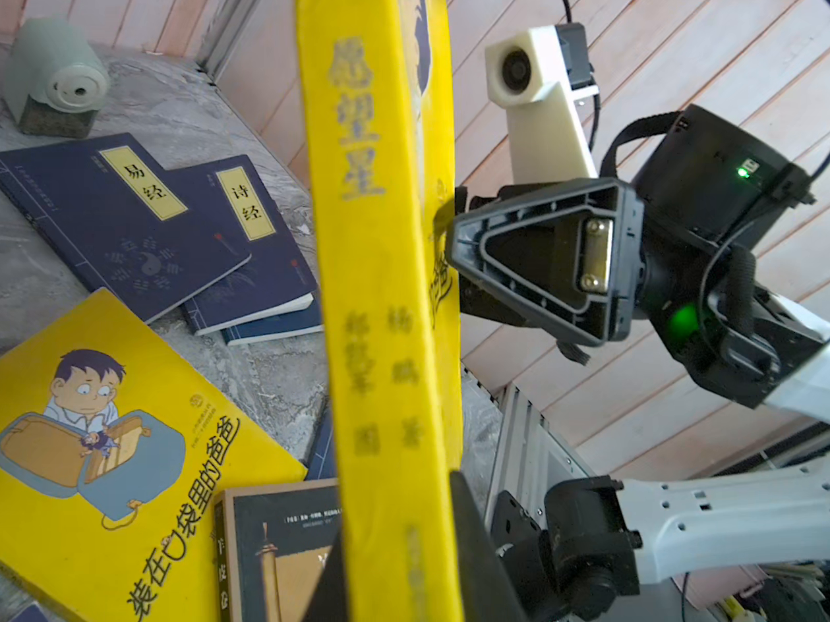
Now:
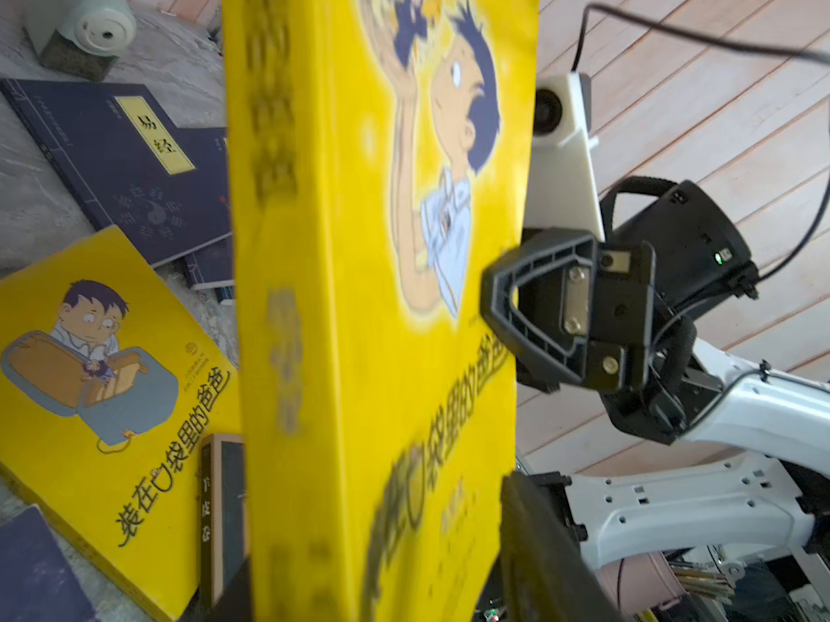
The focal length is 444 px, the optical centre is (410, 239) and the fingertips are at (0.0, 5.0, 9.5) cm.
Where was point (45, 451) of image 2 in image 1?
[45, 539]
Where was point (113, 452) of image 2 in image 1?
[119, 527]
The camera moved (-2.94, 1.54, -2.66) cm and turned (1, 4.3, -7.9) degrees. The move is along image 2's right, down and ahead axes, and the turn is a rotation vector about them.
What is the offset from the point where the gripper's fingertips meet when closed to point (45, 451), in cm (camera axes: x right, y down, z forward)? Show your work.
Match in image 1: (45, 539)
Lens distortion: small
Corrected for the turn = (45, 539) rotated by (-1, -4.3, 7.9) degrees = (-62, 513)
Disparity in x = -62 - 45 = -107 px
Pixels from centre = -62 - 410 = -472 px
Depth = (focal length × move right - pixels from centre × move ahead) / disparity = (444 × (-2.94) - (-472) × (-2.66)) / (-107) = (-1305.36 - 1255.52) / (-107) = -2560.88 / (-107) = 23.9 cm
Right of the camera ≈ -19.7 cm
Down from the camera ≈ 10.7 cm
From the fingertips = (right, down, depth) - fingertips = (-19.7, 10.7, 23.9) - (0.0, 5.0, 9.5) = (-19.7, 5.7, 14.4) cm
Would closing now pinch that exact spot? no
